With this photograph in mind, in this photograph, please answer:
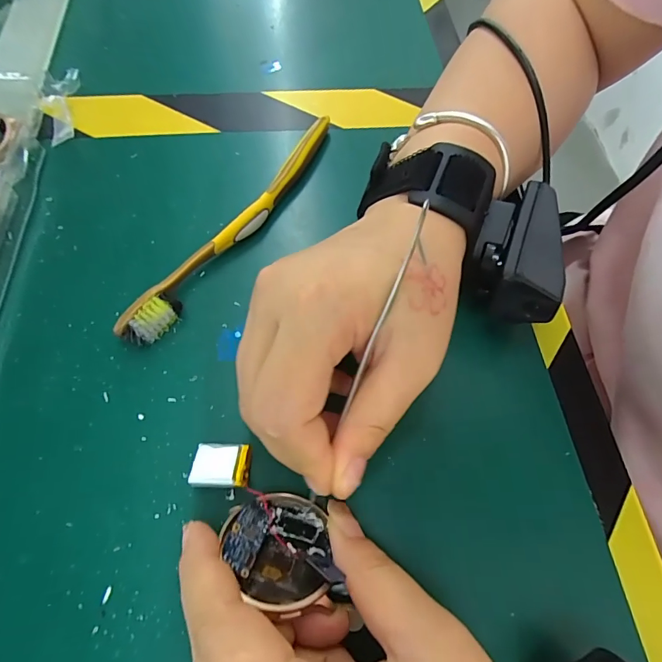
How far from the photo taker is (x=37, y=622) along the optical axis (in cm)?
15.0

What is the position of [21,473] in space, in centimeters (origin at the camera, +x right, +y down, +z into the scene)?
(-13.1, 6.0, 17.2)

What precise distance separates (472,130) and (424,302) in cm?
10.3

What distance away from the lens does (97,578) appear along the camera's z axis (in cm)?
15.7

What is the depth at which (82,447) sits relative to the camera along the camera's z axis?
6.97 inches

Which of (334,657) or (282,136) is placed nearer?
(334,657)

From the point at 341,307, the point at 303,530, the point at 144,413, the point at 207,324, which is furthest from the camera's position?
the point at 207,324

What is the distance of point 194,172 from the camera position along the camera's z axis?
0.825ft

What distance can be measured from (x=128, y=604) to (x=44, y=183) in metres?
0.23

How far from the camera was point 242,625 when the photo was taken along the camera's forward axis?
0.368 ft

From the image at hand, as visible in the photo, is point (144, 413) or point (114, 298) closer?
point (144, 413)

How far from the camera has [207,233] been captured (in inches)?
9.08

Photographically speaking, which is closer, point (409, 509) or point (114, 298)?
point (409, 509)

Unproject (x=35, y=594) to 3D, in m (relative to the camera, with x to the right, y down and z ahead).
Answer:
(-0.112, 0.100, 0.154)

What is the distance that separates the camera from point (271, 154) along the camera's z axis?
0.859 feet

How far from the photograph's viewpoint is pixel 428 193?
0.17 m

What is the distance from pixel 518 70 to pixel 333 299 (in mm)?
166

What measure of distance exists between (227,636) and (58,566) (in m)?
0.09

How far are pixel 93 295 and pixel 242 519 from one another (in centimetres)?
13.8

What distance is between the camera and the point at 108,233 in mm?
227

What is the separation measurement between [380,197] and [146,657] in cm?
20.5

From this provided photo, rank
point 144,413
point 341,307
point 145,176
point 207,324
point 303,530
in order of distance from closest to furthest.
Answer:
point 341,307
point 303,530
point 144,413
point 207,324
point 145,176

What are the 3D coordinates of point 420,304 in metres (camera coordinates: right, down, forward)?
(0.032, -0.009, 0.144)
